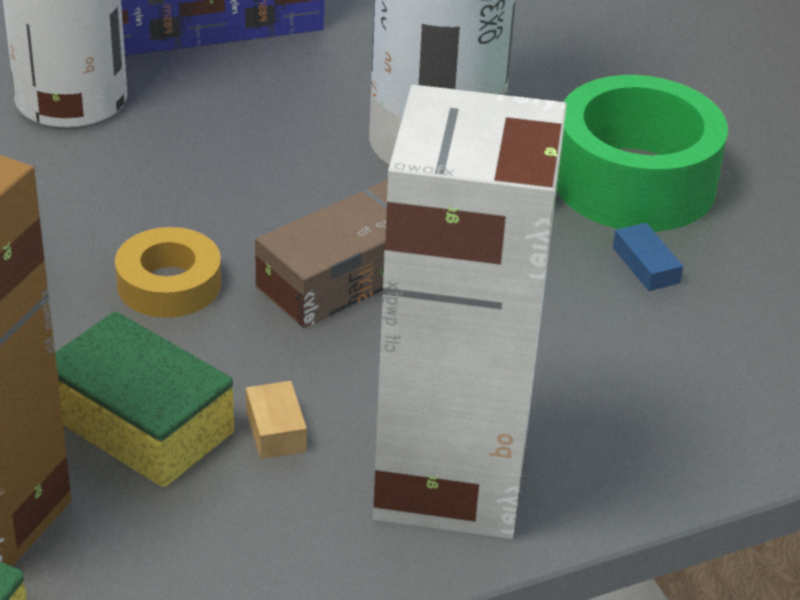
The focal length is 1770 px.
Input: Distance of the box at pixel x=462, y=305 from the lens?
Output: about 802 millimetres
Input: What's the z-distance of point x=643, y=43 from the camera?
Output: about 1269 millimetres
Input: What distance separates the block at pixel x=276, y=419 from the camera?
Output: about 930 millimetres
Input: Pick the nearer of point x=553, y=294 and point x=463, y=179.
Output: point x=463, y=179
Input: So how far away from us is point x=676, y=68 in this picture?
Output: about 1245 millimetres
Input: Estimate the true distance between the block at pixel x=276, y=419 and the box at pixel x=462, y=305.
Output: about 170 millimetres
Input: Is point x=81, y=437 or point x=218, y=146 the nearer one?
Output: point x=81, y=437
